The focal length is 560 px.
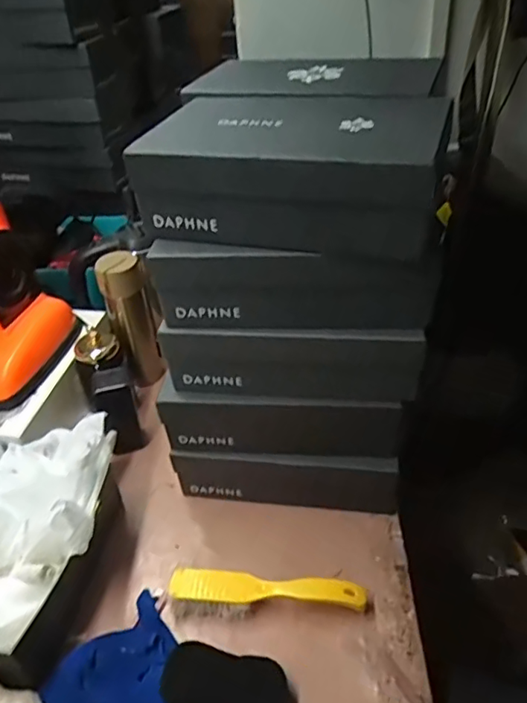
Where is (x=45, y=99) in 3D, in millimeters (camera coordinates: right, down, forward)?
(-413, -477, 1064)

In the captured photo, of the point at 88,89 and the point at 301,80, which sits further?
the point at 88,89

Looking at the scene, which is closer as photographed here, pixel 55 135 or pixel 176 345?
pixel 176 345

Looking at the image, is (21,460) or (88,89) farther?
(88,89)

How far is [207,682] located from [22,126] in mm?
1041

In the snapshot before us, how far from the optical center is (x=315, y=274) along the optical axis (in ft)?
1.863

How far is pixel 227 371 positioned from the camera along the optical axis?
666mm

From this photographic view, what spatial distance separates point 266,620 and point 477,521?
584mm

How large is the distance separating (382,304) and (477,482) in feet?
2.072

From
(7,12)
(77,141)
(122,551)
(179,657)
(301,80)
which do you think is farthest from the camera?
(77,141)

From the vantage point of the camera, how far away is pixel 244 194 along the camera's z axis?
537 millimetres

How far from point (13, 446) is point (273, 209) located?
1.551 feet

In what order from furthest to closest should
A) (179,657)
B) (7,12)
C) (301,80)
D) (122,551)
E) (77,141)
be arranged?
(77,141)
(7,12)
(122,551)
(301,80)
(179,657)

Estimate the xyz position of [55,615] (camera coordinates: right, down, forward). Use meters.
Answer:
(-0.252, 0.320, 0.681)

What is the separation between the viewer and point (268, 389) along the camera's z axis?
0.671 metres

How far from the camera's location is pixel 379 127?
56.4cm

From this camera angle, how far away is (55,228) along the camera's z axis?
45.97 inches

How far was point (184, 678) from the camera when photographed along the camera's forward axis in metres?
0.582

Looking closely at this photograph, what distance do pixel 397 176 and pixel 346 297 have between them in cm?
14.6

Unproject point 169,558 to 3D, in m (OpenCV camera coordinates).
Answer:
(-0.123, 0.269, 0.733)

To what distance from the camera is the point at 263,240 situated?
56.4 cm

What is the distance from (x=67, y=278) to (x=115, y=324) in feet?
0.488

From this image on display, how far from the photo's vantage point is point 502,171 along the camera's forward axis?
0.930 m
